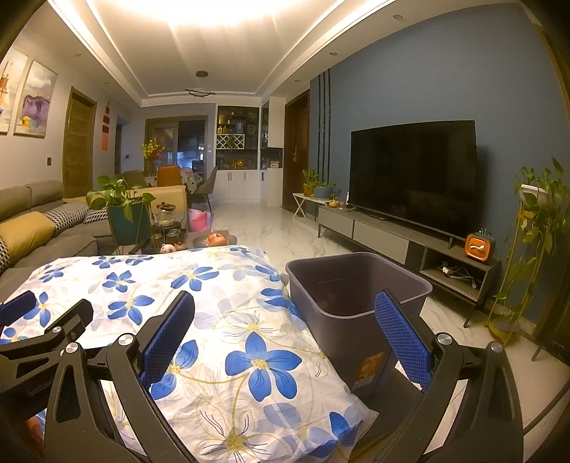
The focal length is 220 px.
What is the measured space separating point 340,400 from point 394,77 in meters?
2.470

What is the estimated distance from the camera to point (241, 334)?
0.278 meters

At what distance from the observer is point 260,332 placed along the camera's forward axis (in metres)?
0.288

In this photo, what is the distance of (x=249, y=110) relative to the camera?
15.119 feet

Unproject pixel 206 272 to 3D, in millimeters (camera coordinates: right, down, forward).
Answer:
(-165, 82, 436)

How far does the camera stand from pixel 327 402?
201mm

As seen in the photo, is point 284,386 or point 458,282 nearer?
point 284,386

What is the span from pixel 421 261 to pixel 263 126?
453.5 cm

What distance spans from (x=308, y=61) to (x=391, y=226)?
8.453ft

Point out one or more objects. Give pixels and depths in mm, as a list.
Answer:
- orange label (371, 367): 328 mm

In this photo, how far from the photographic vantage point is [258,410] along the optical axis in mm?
182

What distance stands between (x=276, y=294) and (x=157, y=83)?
4709 millimetres

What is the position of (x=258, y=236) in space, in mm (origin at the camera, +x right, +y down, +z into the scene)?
(-322, 36, 2633)

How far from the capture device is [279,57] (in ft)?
8.601

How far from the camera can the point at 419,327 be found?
0.227 feet

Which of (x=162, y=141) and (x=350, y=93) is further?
(x=162, y=141)

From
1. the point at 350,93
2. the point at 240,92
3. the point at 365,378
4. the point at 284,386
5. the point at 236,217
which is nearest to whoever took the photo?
the point at 284,386

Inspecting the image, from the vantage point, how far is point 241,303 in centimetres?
34.4
